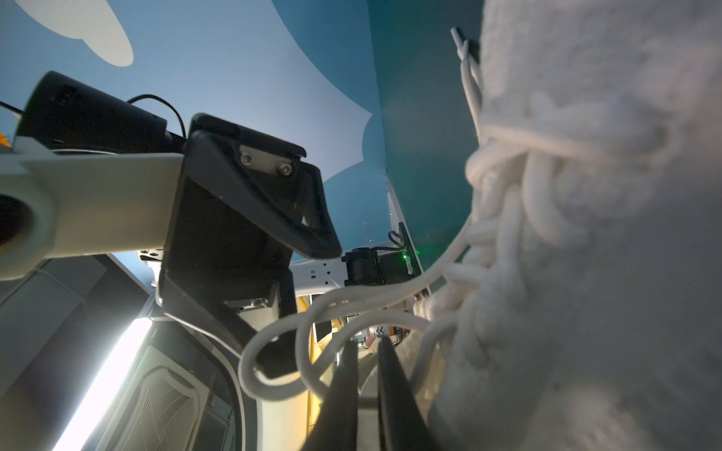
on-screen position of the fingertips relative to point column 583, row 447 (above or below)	Above
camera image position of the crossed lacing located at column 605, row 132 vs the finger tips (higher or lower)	Higher
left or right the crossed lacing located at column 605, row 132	Right
